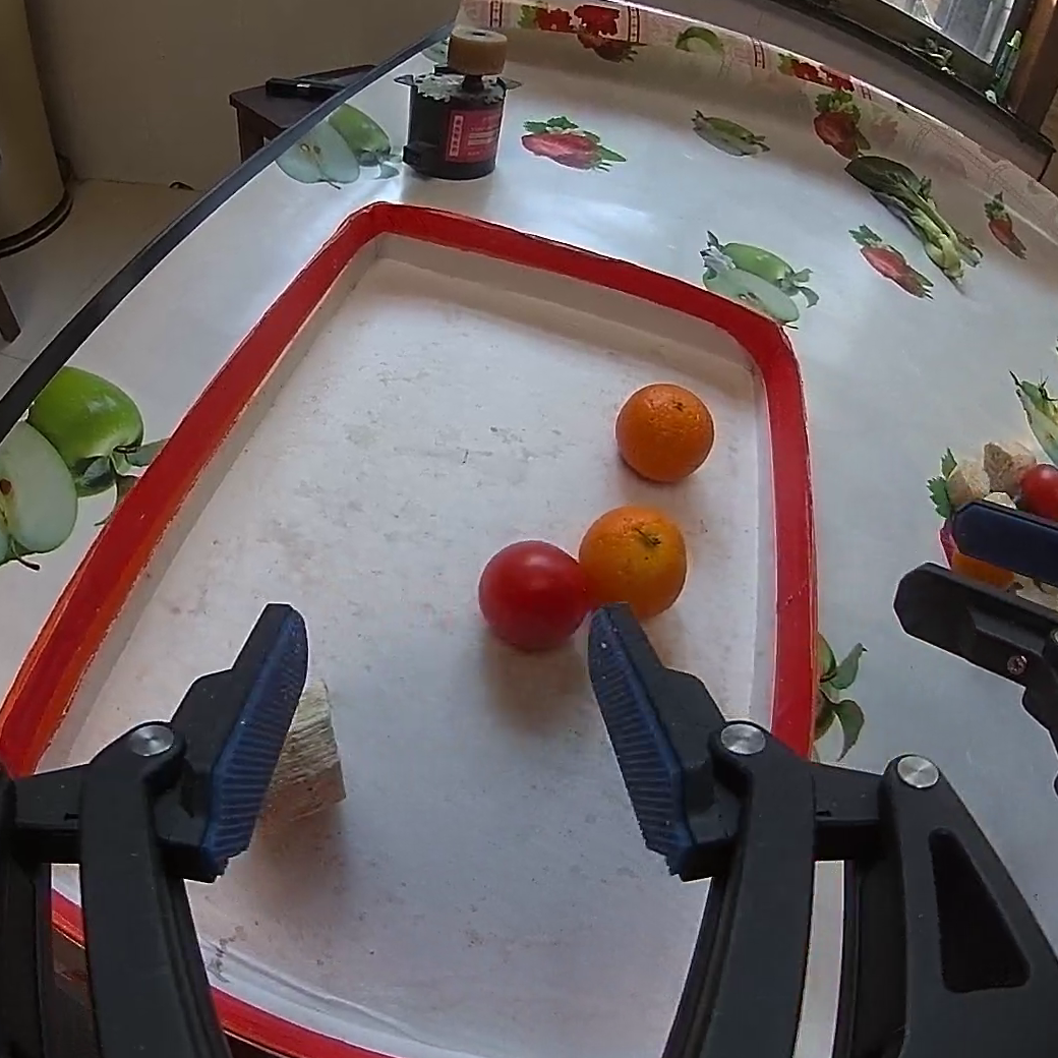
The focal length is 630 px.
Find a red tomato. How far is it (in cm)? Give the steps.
Pixel: (530, 593)
Opposite edges: (494, 633), (571, 556)
Apparent size = sqrt((571 - 494)^2 + (633 - 556)^2) = 109 px
Real size: about 3.2 cm
Distance from the camera = focal length * real size / apparent size = 630 * 3.2 / 109 = 18.5 cm
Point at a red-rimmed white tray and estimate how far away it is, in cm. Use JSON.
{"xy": [474, 928], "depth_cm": 13.1}
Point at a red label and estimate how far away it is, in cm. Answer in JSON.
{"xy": [474, 129], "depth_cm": 33.6}
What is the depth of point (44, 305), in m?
1.37
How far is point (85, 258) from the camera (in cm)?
149.2
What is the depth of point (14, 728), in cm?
12.5
